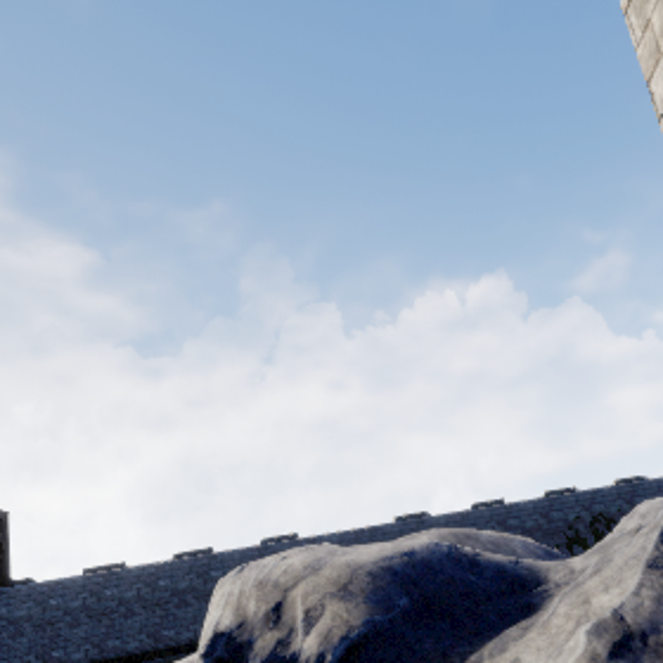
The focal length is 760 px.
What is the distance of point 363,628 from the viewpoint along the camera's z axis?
3690 mm

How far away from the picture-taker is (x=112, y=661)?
2273 centimetres

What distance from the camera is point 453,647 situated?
11.8ft

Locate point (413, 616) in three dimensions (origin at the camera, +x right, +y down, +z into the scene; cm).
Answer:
(45, 155, 394)

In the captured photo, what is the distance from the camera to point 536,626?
367cm

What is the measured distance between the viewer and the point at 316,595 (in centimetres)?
399

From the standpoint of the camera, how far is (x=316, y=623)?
3759mm

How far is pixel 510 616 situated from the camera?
3967 millimetres

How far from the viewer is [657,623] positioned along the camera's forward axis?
3.10 m

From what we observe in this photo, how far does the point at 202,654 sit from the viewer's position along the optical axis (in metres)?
3.82

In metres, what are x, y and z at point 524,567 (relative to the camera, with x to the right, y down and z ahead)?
(1.28, 1.57, 4.72)

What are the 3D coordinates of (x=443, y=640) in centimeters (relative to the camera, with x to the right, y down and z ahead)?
(58, 159, 368)
